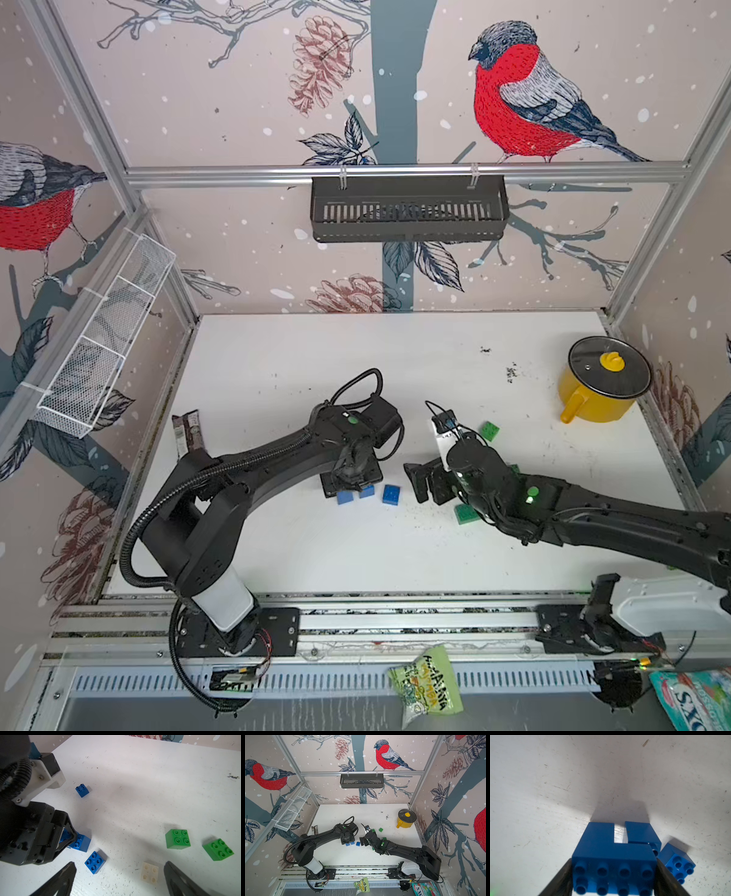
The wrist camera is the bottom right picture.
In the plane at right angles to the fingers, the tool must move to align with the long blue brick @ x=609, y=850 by 3 millimeters left and 16 millimeters up.
